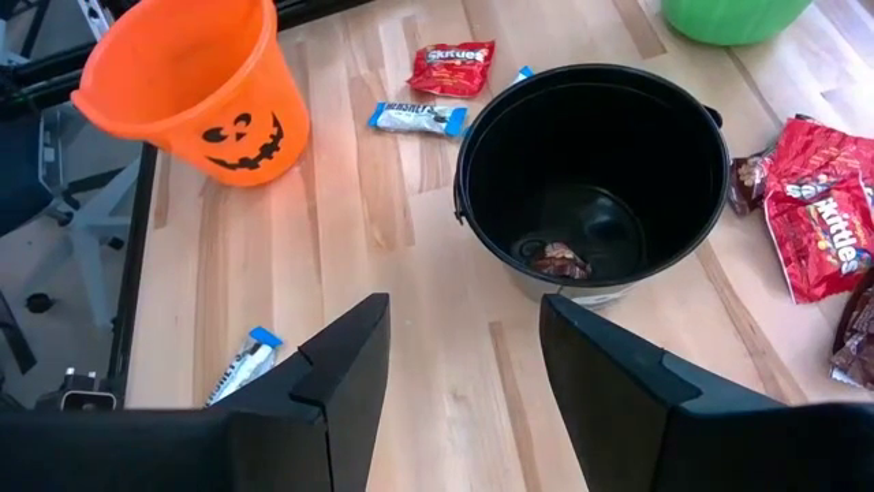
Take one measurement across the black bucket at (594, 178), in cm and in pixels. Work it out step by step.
Actual size ~ 14.4 cm
Edge pixels: (475, 119), (709, 232)
Size in pixels = sqrt((709 - 475)**2 + (232 - 119)**2) = 260 px
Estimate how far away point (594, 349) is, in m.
0.078
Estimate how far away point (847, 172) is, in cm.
31.4
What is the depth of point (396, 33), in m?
0.496
